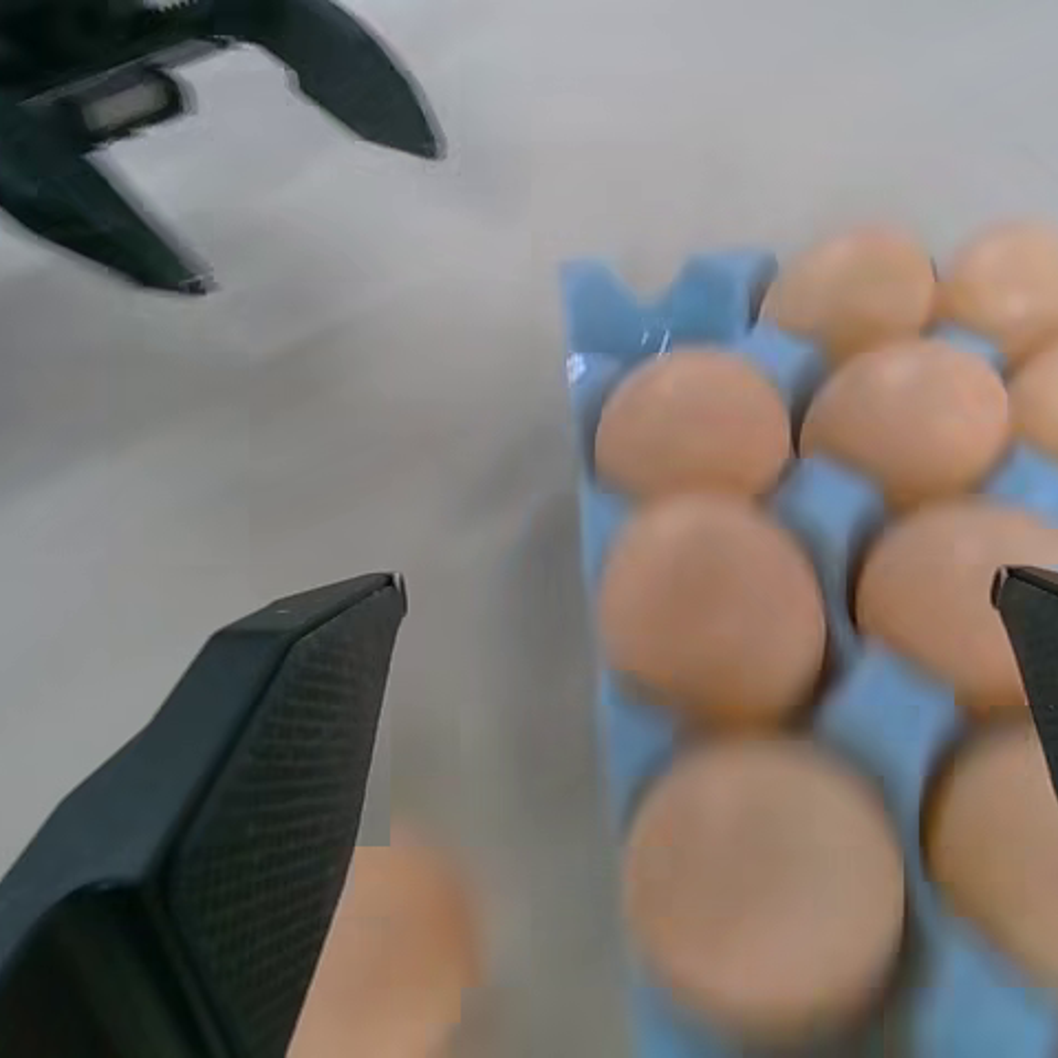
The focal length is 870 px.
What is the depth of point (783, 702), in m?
0.145
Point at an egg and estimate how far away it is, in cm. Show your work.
Location: (763, 858)
Opposite edges: (624, 890), (904, 890)
Span in pixels = 904 - 624 = 280 px
True span: about 4.0 cm
Depth = focal length * true span / span in pixels = 870 * 4.0 / 280 = 12.4 cm
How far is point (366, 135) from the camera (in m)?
0.221
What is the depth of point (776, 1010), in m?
0.113
